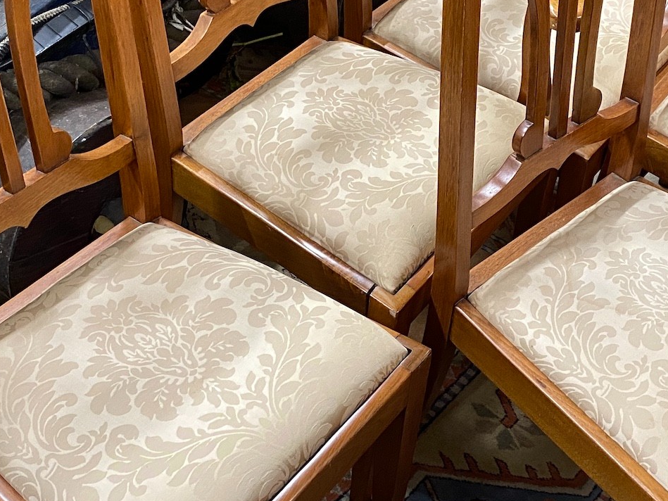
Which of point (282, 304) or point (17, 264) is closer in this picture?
point (282, 304)

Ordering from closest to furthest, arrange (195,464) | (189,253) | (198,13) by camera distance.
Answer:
(195,464)
(189,253)
(198,13)

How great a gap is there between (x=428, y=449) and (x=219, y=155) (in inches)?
20.9

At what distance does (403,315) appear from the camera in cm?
128

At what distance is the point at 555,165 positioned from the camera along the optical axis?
4.18ft

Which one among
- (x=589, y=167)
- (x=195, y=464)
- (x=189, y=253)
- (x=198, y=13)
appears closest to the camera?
(x=195, y=464)

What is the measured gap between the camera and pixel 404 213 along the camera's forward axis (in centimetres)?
130

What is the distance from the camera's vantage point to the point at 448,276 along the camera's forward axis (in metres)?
1.23

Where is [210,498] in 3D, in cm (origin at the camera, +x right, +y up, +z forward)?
(-11, -23, 105)

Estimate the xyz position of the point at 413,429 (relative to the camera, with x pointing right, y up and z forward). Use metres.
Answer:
(0.09, -0.21, 1.30)

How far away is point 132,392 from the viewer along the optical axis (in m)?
1.12

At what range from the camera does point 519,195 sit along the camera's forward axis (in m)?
1.28

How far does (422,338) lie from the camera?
1.70 meters

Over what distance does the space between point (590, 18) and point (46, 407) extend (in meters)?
0.69

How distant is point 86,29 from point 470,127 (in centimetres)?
89

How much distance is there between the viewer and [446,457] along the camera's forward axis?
1592 mm

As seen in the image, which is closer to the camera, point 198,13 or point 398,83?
point 398,83

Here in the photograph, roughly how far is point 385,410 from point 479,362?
0.15 m

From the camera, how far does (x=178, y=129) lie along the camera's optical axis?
1401mm

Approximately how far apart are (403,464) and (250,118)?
0.47 m

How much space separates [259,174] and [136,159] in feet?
0.50

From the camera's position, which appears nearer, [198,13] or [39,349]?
[39,349]

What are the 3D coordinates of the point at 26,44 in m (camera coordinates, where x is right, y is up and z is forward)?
(-0.31, 0.21, 1.12)
